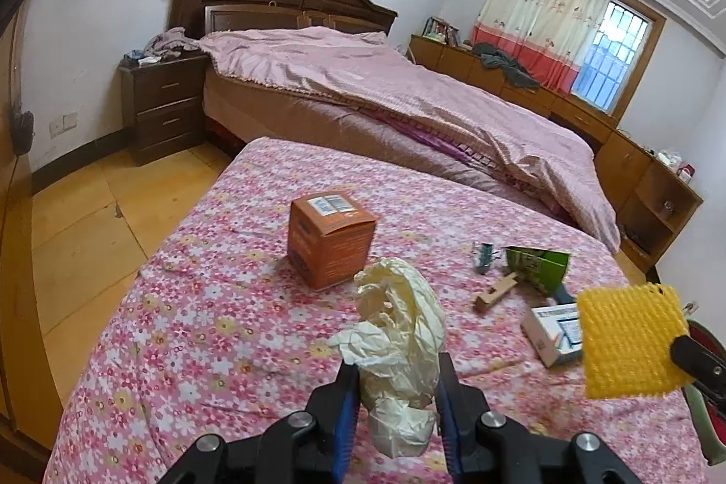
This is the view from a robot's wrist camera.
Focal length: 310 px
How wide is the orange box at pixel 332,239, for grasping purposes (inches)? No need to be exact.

My estimate is 2in.

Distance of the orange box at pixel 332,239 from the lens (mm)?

Estimated at 186mm.

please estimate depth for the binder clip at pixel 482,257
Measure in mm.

It's about 278mm away.

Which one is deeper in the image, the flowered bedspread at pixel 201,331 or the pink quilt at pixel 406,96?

The pink quilt lies farther out.

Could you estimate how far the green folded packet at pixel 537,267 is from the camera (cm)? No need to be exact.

I'd estimate 27cm.

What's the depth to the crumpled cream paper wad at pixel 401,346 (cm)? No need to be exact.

Looks like 9cm.

